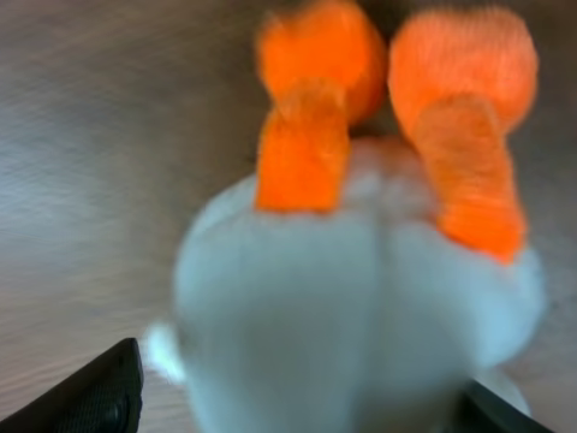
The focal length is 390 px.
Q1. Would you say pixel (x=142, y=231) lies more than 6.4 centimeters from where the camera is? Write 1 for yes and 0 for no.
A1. 1

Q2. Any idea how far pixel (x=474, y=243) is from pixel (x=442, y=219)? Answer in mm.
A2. About 8 millimeters.

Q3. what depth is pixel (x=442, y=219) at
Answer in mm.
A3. I'd say 84 millimeters.

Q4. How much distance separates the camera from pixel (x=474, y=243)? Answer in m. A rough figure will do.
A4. Approximately 0.08 meters.

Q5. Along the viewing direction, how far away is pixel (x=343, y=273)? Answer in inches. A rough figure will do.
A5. Looks like 3 inches.

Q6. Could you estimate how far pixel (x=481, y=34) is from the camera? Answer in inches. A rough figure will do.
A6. Around 4 inches.

